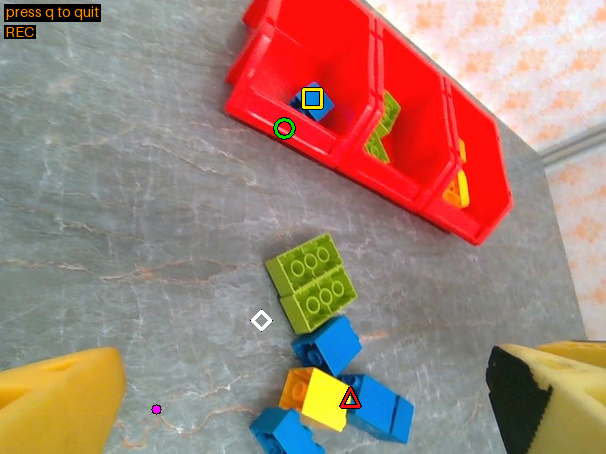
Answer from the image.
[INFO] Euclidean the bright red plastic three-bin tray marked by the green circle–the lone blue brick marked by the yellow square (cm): 5.7
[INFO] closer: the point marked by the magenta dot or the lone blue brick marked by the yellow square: point marked by the magenta dot
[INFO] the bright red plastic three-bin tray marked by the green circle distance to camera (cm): 32.8
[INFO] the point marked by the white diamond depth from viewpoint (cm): 29.1
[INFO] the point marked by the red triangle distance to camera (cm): 28.3
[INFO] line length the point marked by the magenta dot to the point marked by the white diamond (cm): 9.5
